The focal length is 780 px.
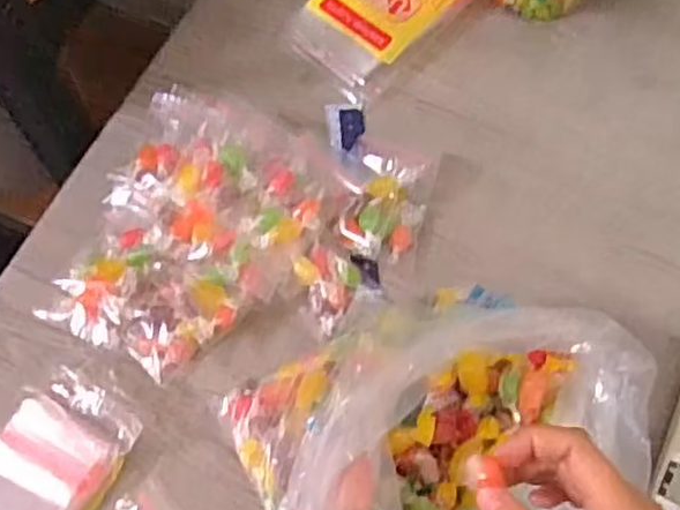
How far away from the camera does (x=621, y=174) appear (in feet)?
1.910

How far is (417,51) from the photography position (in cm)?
60.6

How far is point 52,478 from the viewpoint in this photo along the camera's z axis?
1.505 ft

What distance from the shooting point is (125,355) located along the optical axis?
0.497 m

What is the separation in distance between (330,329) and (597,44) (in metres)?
0.323

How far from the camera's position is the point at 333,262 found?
1.718ft

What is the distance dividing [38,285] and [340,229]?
208 millimetres

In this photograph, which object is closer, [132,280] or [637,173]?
[132,280]

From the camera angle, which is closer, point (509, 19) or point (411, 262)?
point (411, 262)

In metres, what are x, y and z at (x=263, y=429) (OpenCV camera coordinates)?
(-0.044, 0.100, 0.442)

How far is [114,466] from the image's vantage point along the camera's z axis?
47.1 cm

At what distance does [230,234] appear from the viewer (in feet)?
1.689

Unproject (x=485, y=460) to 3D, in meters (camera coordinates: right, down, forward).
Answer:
(0.060, 0.085, 0.316)

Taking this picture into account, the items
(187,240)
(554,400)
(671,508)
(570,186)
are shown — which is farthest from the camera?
(570,186)

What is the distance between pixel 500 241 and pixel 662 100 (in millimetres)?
179

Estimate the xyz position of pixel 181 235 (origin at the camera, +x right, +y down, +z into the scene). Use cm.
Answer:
(-10.4, -1.2, 51.4)

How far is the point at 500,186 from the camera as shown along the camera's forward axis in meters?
0.575

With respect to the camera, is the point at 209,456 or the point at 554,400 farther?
the point at 209,456

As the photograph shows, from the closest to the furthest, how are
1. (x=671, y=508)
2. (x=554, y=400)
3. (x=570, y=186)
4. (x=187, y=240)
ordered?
(x=554, y=400), (x=671, y=508), (x=187, y=240), (x=570, y=186)

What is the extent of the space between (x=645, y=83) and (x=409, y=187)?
0.219 m

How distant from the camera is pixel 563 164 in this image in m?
0.588

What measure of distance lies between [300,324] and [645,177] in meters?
0.284

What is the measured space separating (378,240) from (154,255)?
14.8 centimetres
